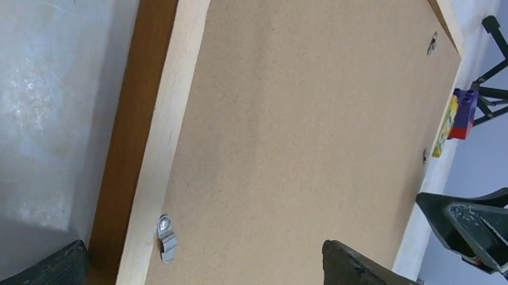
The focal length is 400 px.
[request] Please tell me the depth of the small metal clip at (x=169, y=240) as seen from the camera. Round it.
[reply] 17cm
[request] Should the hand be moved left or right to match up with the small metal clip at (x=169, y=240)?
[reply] Left
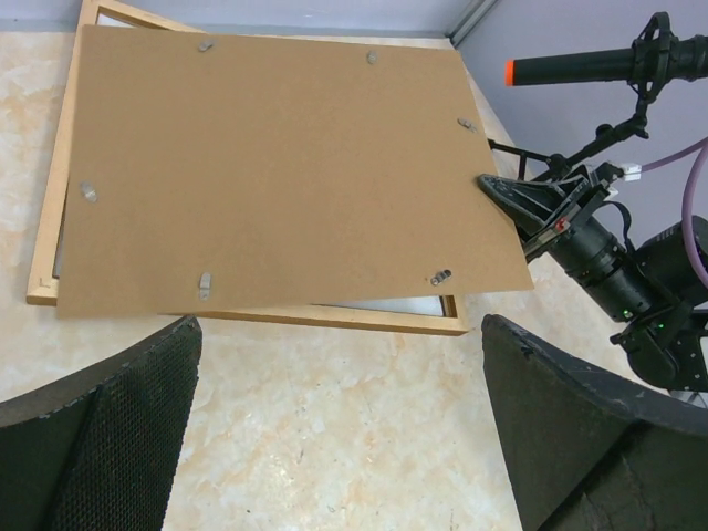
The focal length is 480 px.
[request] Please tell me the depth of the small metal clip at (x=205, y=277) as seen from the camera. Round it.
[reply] 39cm
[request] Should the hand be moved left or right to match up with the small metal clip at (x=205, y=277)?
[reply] Left
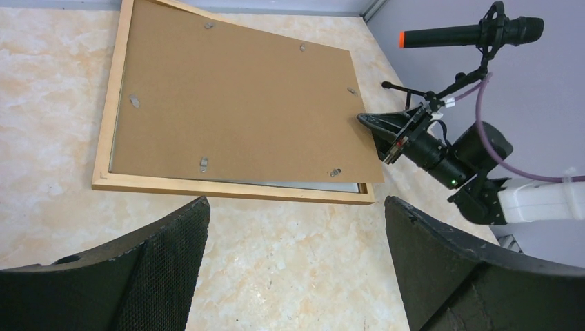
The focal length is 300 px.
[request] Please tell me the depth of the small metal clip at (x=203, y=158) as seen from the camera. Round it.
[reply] 41cm
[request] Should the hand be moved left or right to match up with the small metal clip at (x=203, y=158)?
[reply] Left
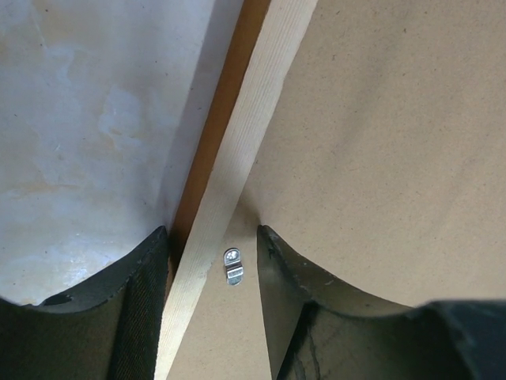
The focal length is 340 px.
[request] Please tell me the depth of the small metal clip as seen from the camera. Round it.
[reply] 16cm
